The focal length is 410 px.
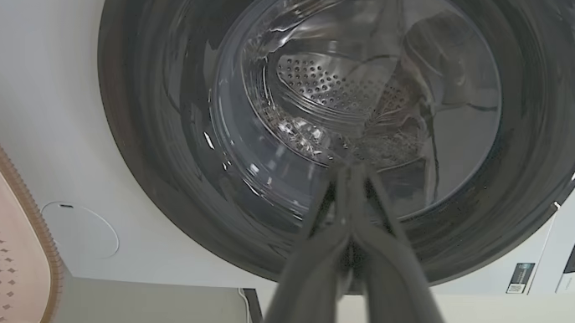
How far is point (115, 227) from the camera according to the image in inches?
23.83

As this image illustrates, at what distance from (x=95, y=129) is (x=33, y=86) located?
0.253 feet

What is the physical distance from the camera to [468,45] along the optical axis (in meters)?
0.353

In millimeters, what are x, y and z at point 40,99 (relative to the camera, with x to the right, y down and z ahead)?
(-272, -71, 487)

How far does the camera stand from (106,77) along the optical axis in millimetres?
415

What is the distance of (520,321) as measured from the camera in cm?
110.1

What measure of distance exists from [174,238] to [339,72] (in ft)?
1.068

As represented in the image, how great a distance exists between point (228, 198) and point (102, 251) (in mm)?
269

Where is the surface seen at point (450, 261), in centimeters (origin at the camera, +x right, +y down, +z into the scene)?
(18.8, 11.7, 46.8)

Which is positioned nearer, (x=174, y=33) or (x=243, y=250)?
(x=174, y=33)

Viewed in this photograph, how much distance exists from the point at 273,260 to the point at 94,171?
0.243 m

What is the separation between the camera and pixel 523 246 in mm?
480

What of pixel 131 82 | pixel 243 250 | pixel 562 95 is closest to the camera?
pixel 562 95

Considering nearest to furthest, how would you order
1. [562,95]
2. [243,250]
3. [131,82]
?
[562,95], [131,82], [243,250]

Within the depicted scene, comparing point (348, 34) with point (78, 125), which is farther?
point (78, 125)

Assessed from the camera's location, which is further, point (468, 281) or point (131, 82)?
point (468, 281)

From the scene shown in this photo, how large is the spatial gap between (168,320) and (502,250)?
0.789m

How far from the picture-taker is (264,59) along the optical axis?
42.7 centimetres

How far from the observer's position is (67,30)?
16.57 inches

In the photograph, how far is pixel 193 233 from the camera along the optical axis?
523 millimetres

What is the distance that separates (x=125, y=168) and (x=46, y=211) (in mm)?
173

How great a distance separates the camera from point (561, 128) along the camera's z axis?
1.154ft

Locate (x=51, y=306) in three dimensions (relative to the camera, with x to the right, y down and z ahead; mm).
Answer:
(-252, 154, 494)
